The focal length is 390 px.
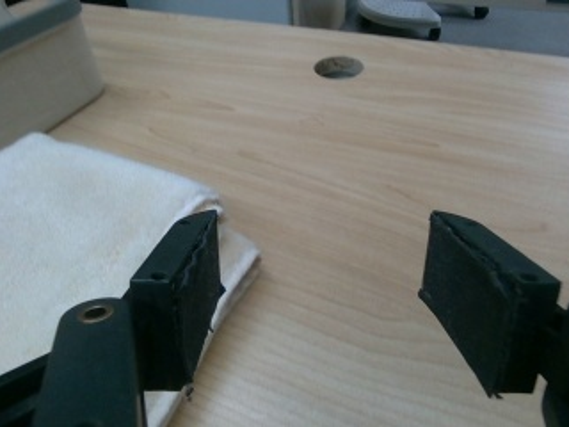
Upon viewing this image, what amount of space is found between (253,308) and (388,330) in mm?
70

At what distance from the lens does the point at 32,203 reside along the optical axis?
196mm

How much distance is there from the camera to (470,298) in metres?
0.080

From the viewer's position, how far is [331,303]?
0.665 feet

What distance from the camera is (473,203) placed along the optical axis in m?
0.244

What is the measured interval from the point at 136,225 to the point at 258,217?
3.32 inches

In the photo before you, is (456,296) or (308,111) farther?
(308,111)

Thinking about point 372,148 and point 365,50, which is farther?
point 365,50

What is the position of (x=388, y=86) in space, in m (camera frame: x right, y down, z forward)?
(0.095, -0.116, 0.351)

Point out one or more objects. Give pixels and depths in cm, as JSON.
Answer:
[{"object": "towel", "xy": [29, 241], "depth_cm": 18.5}]

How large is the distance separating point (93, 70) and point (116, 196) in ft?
0.735

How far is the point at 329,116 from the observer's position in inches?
12.79

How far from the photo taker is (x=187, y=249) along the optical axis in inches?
3.14

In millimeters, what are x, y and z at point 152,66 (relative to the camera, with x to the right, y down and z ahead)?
(-143, -158, 417)

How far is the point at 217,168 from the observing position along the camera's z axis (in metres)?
0.288

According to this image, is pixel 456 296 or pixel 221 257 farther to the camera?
pixel 221 257

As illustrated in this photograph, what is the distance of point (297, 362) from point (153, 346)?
0.124 meters

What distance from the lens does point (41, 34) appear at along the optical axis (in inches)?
11.91
